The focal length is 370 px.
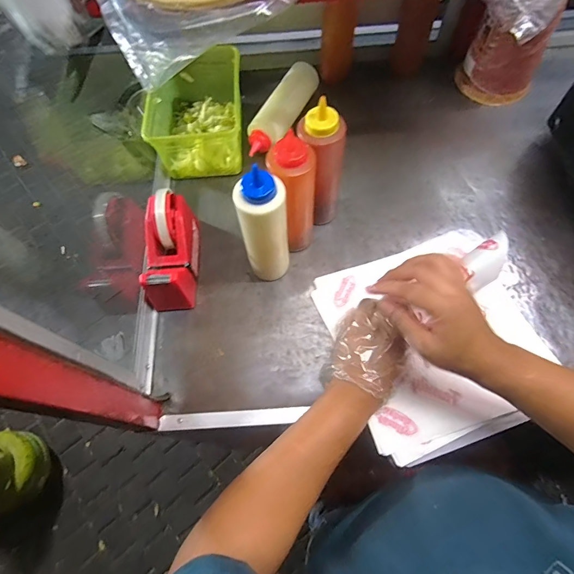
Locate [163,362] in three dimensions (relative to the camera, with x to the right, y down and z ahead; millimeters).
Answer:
(-173, 107, 519)

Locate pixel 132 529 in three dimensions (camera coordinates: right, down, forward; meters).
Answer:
(-0.565, 0.885, 1.347)

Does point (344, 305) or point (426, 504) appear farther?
point (344, 305)

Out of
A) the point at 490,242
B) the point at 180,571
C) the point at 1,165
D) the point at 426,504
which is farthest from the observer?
the point at 1,165

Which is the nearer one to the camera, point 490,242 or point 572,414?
point 572,414

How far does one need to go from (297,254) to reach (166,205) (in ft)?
0.677

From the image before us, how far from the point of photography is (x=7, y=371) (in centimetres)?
23.3

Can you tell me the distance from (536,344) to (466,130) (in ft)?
1.307

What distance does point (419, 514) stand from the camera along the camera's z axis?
338 mm

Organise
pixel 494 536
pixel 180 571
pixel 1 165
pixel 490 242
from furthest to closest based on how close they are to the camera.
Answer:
pixel 1 165 > pixel 490 242 > pixel 180 571 > pixel 494 536

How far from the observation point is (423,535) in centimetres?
30.5

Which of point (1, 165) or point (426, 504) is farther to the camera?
point (1, 165)

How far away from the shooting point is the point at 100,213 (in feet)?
1.665

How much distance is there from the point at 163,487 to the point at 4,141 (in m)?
2.083

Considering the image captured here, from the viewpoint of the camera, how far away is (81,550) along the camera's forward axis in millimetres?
1341

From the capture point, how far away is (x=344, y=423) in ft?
1.370

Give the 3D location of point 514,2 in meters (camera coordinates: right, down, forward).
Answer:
(0.235, -0.293, 0.381)

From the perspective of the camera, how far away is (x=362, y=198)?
0.618 m

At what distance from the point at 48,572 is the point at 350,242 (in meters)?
1.606

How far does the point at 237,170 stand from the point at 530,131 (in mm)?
549

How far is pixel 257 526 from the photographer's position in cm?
34.1

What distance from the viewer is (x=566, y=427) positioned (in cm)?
35.3

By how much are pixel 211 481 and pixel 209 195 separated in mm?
1204
